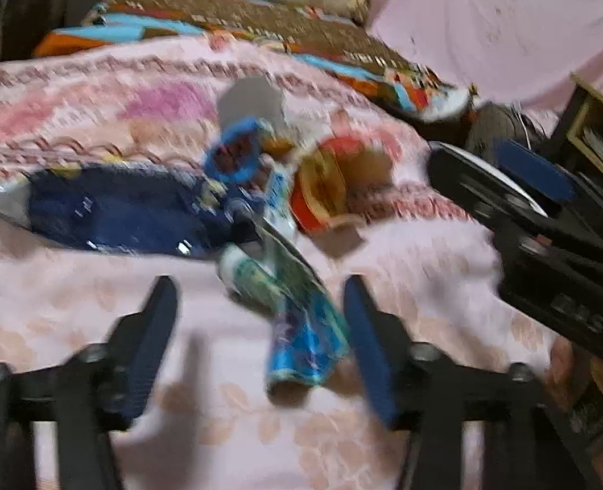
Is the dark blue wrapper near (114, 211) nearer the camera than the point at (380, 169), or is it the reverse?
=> dark blue wrapper near (114, 211)
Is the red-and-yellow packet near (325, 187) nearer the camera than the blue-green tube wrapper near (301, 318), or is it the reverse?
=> blue-green tube wrapper
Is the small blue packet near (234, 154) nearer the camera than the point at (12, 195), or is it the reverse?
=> point at (12, 195)
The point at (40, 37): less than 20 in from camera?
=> no
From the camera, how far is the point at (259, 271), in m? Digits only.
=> 0.133
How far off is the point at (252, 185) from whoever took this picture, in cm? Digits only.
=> 20.6
